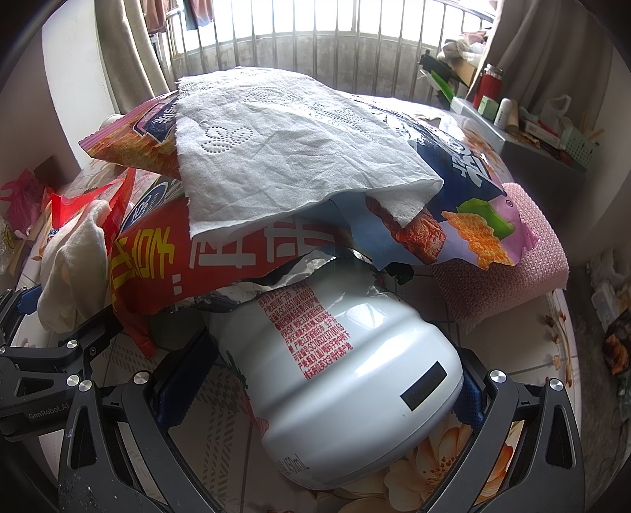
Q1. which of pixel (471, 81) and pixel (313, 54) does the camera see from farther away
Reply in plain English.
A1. Depth comparison of pixel (471, 81) and pixel (313, 54): the farther is pixel (313, 54).

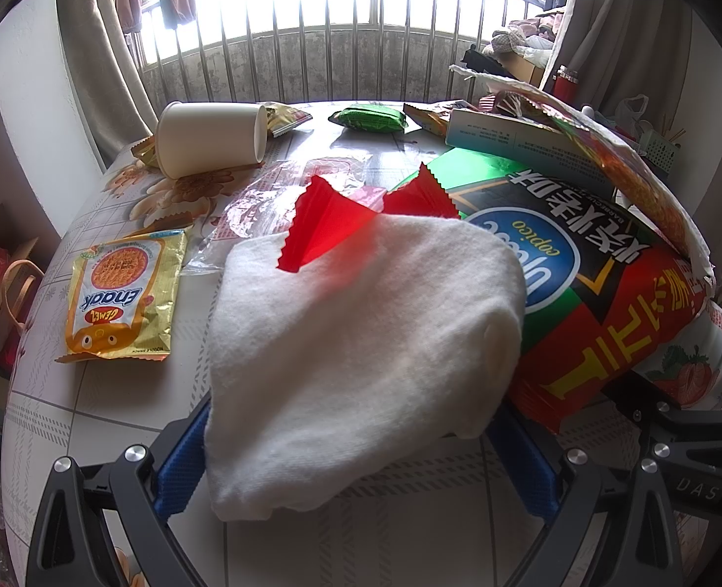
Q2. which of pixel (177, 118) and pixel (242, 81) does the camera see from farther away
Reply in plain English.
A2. Depth comparison of pixel (177, 118) and pixel (242, 81): the farther is pixel (242, 81).

